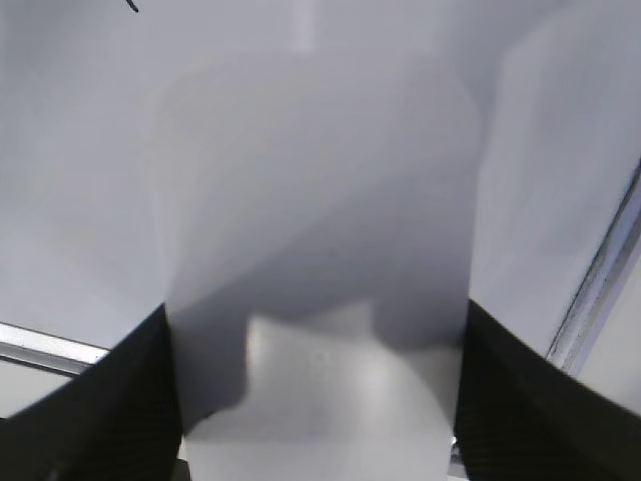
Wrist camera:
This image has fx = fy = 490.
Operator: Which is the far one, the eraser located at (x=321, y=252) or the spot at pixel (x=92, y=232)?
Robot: spot at pixel (x=92, y=232)
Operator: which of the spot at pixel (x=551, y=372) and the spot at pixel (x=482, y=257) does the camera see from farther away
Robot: spot at pixel (x=482, y=257)
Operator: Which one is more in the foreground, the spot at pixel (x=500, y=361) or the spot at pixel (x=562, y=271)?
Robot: spot at pixel (x=500, y=361)
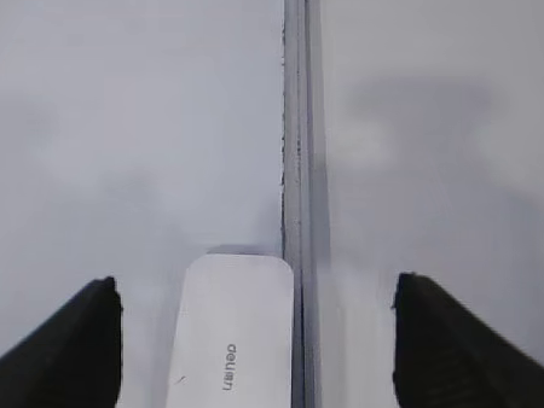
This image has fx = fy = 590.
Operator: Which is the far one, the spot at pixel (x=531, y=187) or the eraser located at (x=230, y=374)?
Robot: spot at pixel (x=531, y=187)
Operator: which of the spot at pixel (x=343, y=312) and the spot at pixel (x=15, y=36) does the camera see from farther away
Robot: spot at pixel (x=15, y=36)
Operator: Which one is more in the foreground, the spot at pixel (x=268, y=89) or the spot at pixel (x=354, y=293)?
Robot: spot at pixel (x=354, y=293)
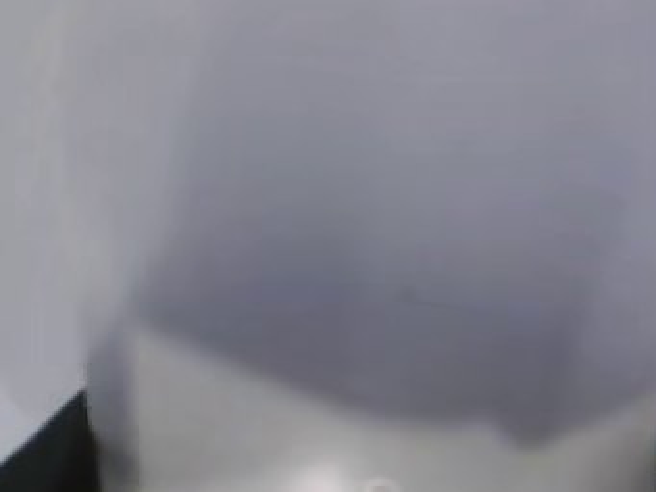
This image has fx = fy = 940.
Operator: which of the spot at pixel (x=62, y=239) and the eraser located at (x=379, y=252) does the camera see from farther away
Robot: spot at pixel (x=62, y=239)
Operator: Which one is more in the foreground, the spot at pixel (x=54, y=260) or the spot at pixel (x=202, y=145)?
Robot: spot at pixel (x=202, y=145)
